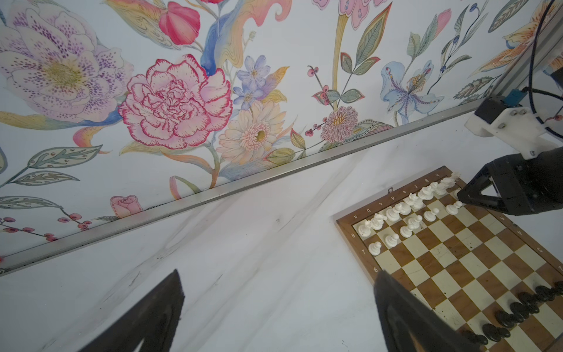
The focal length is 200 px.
> Seen in this image, does the white plastic pawn at x=452, y=208 lie right or left of the gripper?
right
> Should the board at x=468, y=260 go left or right, in this view, to end up in line with the gripper?
left
> Would the fingertips overshoot the board at x=468, y=260 if the gripper advanced 8in? Return a boolean.
True
> Does the gripper overshoot the white plastic pawn at x=452, y=208 with its fingertips when it advances 15in in its pointing direction? Return a boolean.
True
